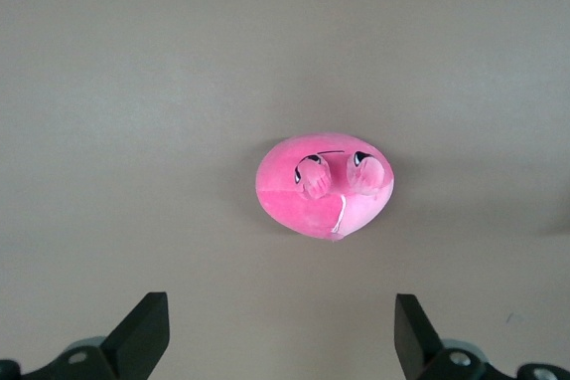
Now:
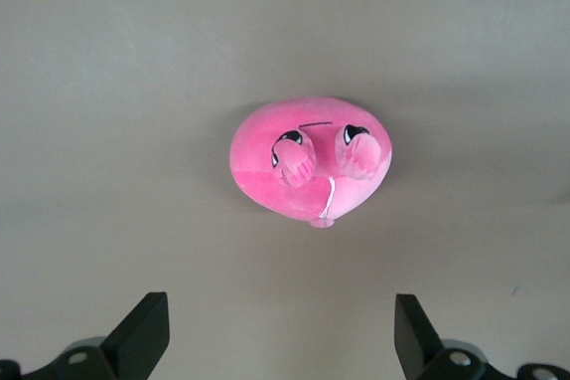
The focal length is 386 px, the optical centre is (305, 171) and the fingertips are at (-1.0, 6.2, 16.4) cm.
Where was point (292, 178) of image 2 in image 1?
[312, 190]
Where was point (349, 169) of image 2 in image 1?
[358, 186]
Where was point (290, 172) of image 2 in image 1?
[311, 185]
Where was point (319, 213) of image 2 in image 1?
[331, 228]
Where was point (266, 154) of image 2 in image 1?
[289, 175]
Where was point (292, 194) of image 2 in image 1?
[309, 210]
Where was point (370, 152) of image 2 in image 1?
[376, 171]
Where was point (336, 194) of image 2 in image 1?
[346, 210]
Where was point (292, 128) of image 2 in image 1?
[312, 154]
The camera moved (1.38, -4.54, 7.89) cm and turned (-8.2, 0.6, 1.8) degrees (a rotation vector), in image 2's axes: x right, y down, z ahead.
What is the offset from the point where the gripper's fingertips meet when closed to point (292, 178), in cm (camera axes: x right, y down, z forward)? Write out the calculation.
Match in image 1: (312, 190)
Lens distortion: small
Without the rotation = (312, 190) rotated by (8.2, -0.6, -1.8) degrees = (308, 134)
Shift in y = 134 - 178 = -44 px
Pixels from centre = 134 - 171 = -37 px
Depth = (focal length × move down - pixels from centre × move ahead) / shift = (386 × (-4.54) - (-37) × 7.89) / (-44) = (-1752.44 - (-291.93)) / (-44) = -1460.51 / (-44) = 33.2 cm
Right of the camera = (x - centre x) × depth / focal length = (292 - 305) × 33.2 / 386 = -1.1 cm
Down from the camera = (y - centre y) × depth / focal length = (178 - 171) × 33.2 / 386 = 0.6 cm
Offset = (right, down, depth) - fingertips = (-1.1, 0.6, 33.2) - (-1.0, 6.2, 16.4) = (-0.1, -5.6, 16.8) cm
Between the fingers? no
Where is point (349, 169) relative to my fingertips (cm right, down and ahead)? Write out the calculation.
Match in image 1: (358, 186)
Lens distortion: small
Without the rotation = (358, 186) rotated by (8.2, -0.6, -1.8) degrees = (354, 129)
Shift in y = 129 - 169 = -40 px
Pixels from centre = 129 - 171 = -42 px
Depth = (focal length × move down - pixels from centre × move ahead) / shift = (386 × (-4.54) - (-42) × 7.89) / (-40) = (-1752.44 - (-331.38)) / (-40) = -1421.06 / (-40) = 35.5 cm
Right of the camera = (x - centre x) × depth / focal length = (349 - 305) × 35.5 / 386 = 4.0 cm
Down from the camera = (y - centre y) × depth / focal length = (169 - 171) × 35.5 / 386 = -0.2 cm
Offset = (right, down, depth) - fingertips = (4.0, -0.2, 35.5) - (-1.0, 6.2, 16.4) = (5.0, -6.4, 19.1) cm
Between the fingers? no
